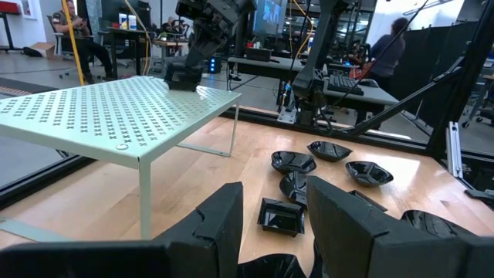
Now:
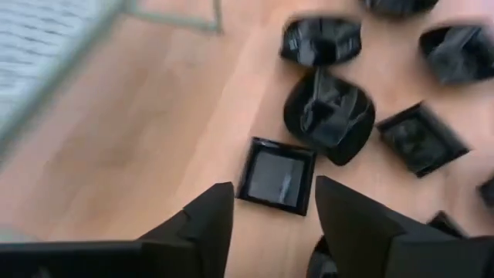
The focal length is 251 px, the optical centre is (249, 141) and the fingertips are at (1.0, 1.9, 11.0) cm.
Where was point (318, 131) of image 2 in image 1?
[298, 197]
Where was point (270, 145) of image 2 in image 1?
[273, 204]
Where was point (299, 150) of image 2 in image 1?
[292, 206]
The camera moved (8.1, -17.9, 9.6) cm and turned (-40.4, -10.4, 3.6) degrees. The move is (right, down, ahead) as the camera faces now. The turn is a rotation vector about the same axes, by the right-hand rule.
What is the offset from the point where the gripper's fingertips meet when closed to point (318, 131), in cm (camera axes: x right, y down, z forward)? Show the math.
Match in image 1: (298, 197)
Lens distortion: small
With the camera's turn undone = (298, 197) rotated by (40.4, 10.4, -3.6) degrees = (356, 0)
Disparity in y = 0 - 131 = -131 px
Pixels from centre = 0 - 141 = -141 px
Depth = (focal length * move down - pixels from centre * move ahead) / disparity = (251 * (-17.9) - (-141) * 9.6) / (-131) = (-4492.9 - (-1353.6)) / (-131) = -3139.3 / (-131) = 24.0 cm
Right of the camera = (x - centre x) * depth / focal length = (318 - 249) * 24.0 / 251 = 6.6 cm
Down from the camera = (y - centre y) * depth / focal length = (131 - 141) * 24.0 / 251 = -1.0 cm
Offset = (right, down, depth) - fingertips = (6.6, -1.0, 24.0) - (1.0, 1.9, 11.0) = (5.6, -2.9, 13.0) cm
If I closed now, would that point be between the fingertips? no
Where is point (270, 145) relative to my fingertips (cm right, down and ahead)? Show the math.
Match in image 1: (273, 204)
Lens distortion: small
With the camera's turn undone = (273, 204) rotated by (40.4, 10.4, -3.6) degrees = (325, 12)
Disparity in y = 12 - 145 = -133 px
Pixels from centre = 12 - 141 = -129 px
Depth = (focal length * move down - pixels from centre * move ahead) / disparity = (251 * (-17.9) - (-129) * 9.6) / (-133) = (-4492.9 - (-1238.4)) / (-133) = -3254.5 / (-133) = 24.5 cm
Right of the camera = (x - centre x) * depth / focal length = (270 - 249) * 24.5 / 251 = 2.0 cm
Down from the camera = (y - centre y) * depth / focal length = (145 - 141) * 24.5 / 251 = 0.4 cm
Offset = (right, down, depth) - fingertips = (2.0, 0.4, 24.5) - (1.0, 1.9, 11.0) = (1.0, -1.5, 13.5) cm
If I closed now, would that point be between the fingertips? no
